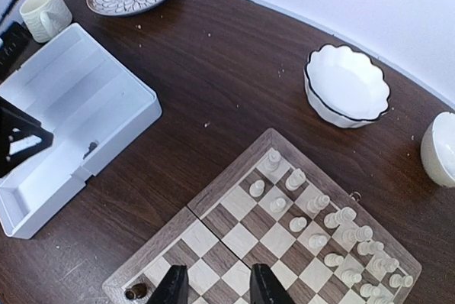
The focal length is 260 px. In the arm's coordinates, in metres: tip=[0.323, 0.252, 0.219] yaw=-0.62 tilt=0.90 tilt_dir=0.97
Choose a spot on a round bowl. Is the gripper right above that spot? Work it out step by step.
Round bowl: pixel (438, 138)
Spot straight below the gripper: (223, 269)
Gap right in the image: about 0.350 m
Gap up in the image: about 0.143 m
Image right, in the arm's axes = (cos(yaw), sin(yaw)) = (cos(-0.62), sin(-0.62)) = (0.814, -0.581)
Image up, in the arm's axes = (-sin(yaw), cos(yaw)) = (0.581, 0.814)
Move = gap right * image right + gap up * image up = 0.350 * (0.814, -0.581) + 0.143 * (0.581, 0.814) = (0.368, -0.087) m
Goal = tip + move = (0.323, 0.252) + (0.368, -0.087) = (0.691, 0.165) m
Length of the move = sqrt(0.368^2 + (-0.087)^2) = 0.378 m
Lined up (within 0.02 m)? 0.378 >= 0.02, so no
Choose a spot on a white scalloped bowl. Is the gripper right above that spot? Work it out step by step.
White scalloped bowl: pixel (347, 90)
Spot straight below the gripper: (223, 269)
Gap right in the image: about 0.202 m
Gap up in the image: about 0.240 m
Image right, in the arm's axes = (cos(yaw), sin(yaw)) = (cos(-0.62), sin(-0.62)) = (0.814, -0.581)
Image up, in the arm's axes = (-sin(yaw), cos(yaw)) = (0.581, 0.814)
Move = gap right * image right + gap up * image up = 0.202 * (0.814, -0.581) + 0.240 * (0.581, 0.814) = (0.304, 0.078) m
Goal = tip + move = (0.323, 0.252) + (0.304, 0.078) = (0.627, 0.330) m
Length of the move = sqrt(0.304^2 + 0.078^2) = 0.314 m
Lined up (within 0.02 m)? 0.314 >= 0.02, so no
